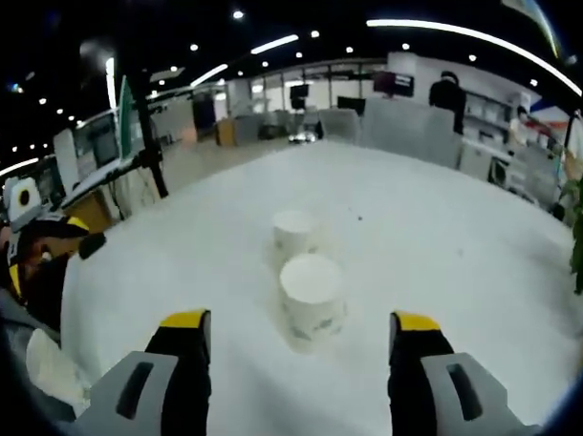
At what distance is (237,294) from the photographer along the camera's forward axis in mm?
234

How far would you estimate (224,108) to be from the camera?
4.93 m

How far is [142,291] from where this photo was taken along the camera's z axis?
0.23 metres

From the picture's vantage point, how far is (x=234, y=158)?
3.79m

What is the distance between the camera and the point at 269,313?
0.685 feet

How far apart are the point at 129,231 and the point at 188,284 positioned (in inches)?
11.67

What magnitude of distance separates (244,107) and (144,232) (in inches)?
219.90

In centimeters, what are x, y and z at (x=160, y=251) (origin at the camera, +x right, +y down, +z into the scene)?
(-24.3, 5.9, 31.5)

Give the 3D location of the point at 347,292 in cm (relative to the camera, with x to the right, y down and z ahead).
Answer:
(6.7, 8.9, 22.5)

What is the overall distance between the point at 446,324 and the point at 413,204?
11.81 inches

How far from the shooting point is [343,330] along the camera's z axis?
18.2 cm

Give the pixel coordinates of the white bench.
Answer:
[479,250]

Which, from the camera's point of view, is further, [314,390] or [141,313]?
[141,313]

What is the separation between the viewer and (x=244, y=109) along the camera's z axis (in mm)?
4936

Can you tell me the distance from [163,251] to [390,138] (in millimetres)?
935

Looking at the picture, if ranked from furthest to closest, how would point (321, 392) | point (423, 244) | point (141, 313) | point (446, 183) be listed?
point (446, 183) → point (423, 244) → point (141, 313) → point (321, 392)

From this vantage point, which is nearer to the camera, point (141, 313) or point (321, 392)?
point (321, 392)

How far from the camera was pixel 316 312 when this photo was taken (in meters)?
0.14
